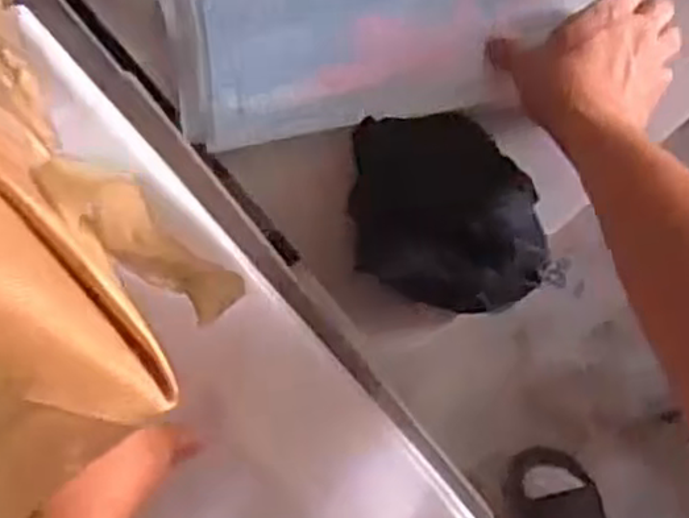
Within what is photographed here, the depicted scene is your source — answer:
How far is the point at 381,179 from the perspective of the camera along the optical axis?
1.952 ft

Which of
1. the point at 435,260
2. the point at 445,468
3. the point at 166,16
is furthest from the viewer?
the point at 166,16

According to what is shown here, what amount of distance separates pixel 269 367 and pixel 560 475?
31.77 inches

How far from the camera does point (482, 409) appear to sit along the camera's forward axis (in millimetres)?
1327

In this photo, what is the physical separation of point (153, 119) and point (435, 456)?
0.24 meters

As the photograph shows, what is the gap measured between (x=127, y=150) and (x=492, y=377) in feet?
2.97

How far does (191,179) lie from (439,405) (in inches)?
35.18

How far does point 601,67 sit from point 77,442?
1.496 feet

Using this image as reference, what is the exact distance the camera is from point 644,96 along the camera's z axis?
0.54 metres

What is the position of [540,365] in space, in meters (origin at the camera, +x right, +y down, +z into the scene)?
(0.281, 0.153, 1.299)

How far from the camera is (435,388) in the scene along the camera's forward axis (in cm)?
134.2

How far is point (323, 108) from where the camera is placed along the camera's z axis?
24.85 inches

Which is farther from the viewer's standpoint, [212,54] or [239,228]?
[212,54]

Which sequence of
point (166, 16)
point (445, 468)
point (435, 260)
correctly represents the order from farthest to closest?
1. point (166, 16)
2. point (435, 260)
3. point (445, 468)

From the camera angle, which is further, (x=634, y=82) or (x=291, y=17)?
(x=291, y=17)

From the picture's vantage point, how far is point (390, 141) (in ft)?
1.95

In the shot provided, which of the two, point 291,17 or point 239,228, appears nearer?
point 239,228

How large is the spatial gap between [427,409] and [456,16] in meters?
0.82

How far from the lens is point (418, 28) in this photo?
0.62 m

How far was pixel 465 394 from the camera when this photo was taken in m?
1.33

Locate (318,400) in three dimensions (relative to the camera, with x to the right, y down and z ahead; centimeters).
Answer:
(-1.4, 8.0, 52.1)

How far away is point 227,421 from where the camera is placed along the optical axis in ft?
1.65

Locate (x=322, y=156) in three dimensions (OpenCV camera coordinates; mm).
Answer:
(-14, -69, 630)
